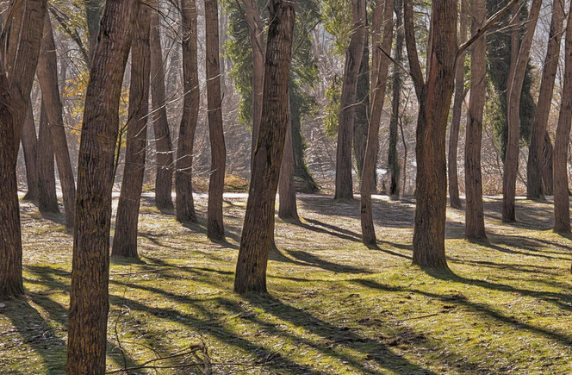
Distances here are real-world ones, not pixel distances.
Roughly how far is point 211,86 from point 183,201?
5.29 m

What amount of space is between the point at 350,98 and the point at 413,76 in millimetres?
10833

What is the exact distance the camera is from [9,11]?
11.5 metres

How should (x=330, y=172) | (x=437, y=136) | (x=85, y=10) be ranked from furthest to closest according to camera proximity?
(x=330, y=172) → (x=85, y=10) → (x=437, y=136)

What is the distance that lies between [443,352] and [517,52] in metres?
17.6

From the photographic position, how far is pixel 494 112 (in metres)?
30.7

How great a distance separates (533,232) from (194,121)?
26.1 ft

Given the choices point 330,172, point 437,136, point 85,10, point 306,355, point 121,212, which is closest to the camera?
point 306,355

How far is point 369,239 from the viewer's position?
1753cm

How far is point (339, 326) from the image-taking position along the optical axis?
9.84m

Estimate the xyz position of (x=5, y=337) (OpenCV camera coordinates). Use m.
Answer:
(-2.87, 1.56, 9.76)

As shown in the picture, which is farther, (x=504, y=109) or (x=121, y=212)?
(x=504, y=109)

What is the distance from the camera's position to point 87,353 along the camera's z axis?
668 cm

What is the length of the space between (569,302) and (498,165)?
4097 cm

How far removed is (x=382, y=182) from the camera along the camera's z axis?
115ft

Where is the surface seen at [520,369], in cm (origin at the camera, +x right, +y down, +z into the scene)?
(216, 168, 793)

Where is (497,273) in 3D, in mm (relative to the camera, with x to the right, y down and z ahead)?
(3026, 1236, 12391)

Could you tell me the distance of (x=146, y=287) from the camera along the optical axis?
12319 mm

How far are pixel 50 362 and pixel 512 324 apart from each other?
4648mm

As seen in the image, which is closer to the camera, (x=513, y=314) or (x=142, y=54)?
(x=513, y=314)

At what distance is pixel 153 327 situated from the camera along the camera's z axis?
10.1m

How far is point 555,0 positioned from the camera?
2187 cm

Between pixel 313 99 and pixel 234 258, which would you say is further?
pixel 313 99
